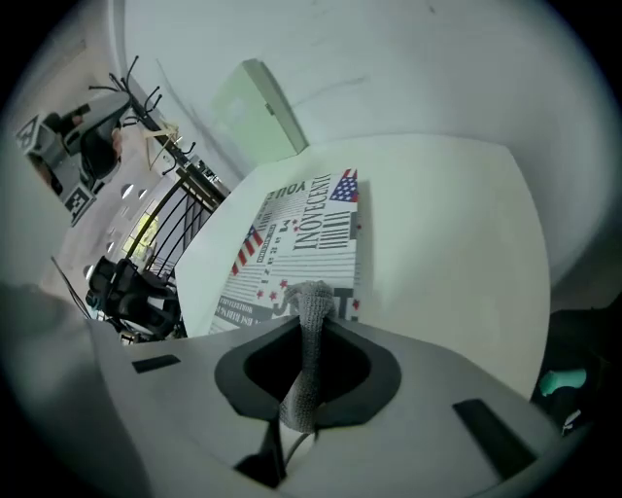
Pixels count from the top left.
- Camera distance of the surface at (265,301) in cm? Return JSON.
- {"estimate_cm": 13.9}
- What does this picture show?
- It shows a gripper's view of a pale table holding a flat item printed with lettering and flags, with a pale green box-like object behind it.
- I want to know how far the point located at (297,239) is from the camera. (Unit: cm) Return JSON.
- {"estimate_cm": 16.4}
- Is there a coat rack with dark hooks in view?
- Yes, a rack with dark curved hooks stands on the left.
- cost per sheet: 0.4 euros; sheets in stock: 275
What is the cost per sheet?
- The cost per sheet is 0.4 euros.
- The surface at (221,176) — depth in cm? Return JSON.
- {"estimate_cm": 105.7}
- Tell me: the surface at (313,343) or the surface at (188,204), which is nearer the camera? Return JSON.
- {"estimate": "surface at (313,343)"}
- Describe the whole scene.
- A fisheye view looks over a pale tabletop against a white wall, with a flat printed item covered in lettering, stars and flag designs lying on it. A pale green box-like object stands at the back by the wall, and a grey gripper part with a textured finger fills the foreground. On the left are a rack with dark hooks, a dark railing and some dark items.
